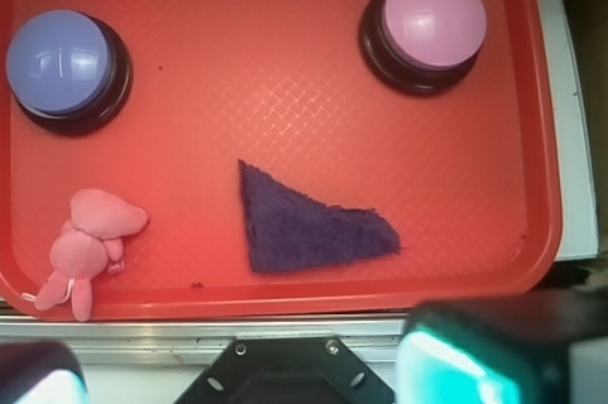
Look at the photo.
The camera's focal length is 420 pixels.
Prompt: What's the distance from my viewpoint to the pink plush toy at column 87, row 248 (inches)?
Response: roughly 10.4 in

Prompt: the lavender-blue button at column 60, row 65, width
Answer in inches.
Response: roughly 2.8 in

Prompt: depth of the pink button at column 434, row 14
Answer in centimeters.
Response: roughly 26.2 cm

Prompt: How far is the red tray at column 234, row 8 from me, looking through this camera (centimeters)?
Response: roughly 30.2 cm

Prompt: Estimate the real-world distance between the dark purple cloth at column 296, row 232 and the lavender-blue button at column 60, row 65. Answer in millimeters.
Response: roughly 190 mm

